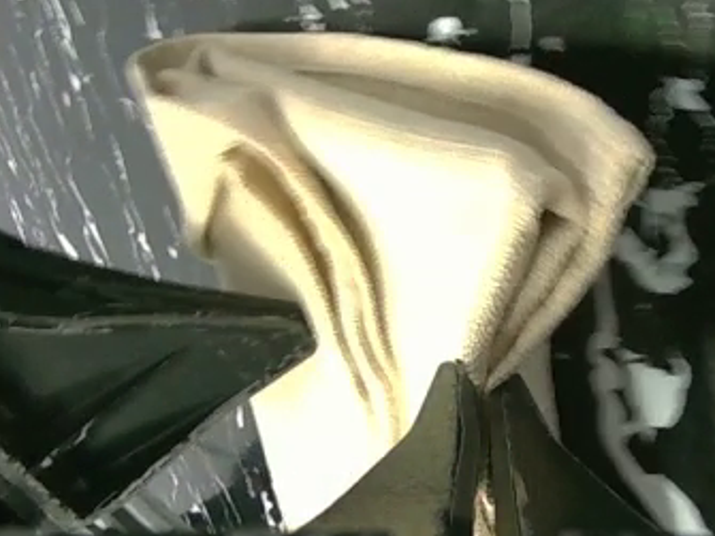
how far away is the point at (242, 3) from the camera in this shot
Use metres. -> approximately 0.228 metres
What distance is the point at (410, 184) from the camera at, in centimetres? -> approximately 16.3 centimetres
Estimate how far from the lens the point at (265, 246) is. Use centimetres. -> approximately 23.2 centimetres
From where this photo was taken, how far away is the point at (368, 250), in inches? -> approximately 7.7 inches
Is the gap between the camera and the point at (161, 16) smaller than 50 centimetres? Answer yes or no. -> yes
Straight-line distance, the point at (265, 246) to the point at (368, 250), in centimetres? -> approximately 4.6 centimetres
